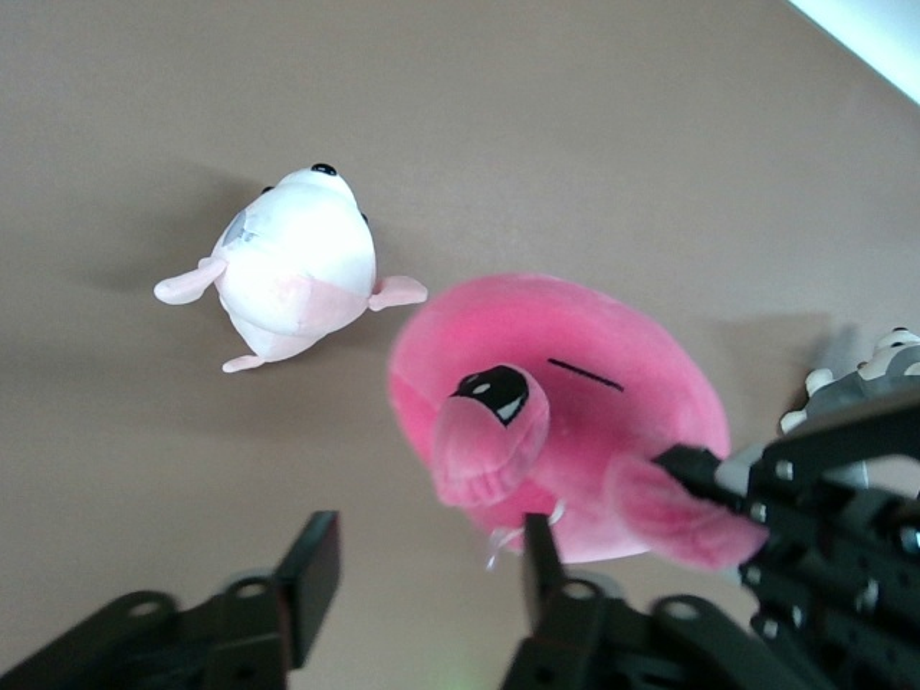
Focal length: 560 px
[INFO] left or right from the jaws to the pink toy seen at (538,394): right
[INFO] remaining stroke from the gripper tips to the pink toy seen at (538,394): 9.7 centimetres
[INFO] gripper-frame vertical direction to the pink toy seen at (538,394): up
